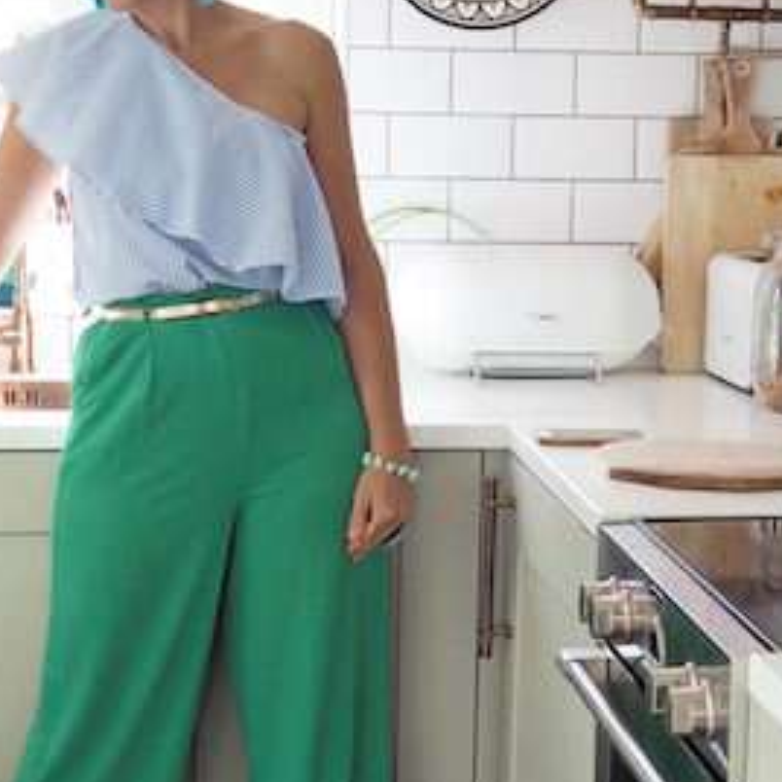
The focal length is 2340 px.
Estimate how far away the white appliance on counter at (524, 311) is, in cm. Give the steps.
Opposite edges: (393, 311), (660, 311)
Real size ≈ 39.6 cm
Size in pixels = 660 - 393 = 267 px
Distance from the camera = focal length × real size / size in pixels = 2340 × 39.6 / 267 = 347.1 cm
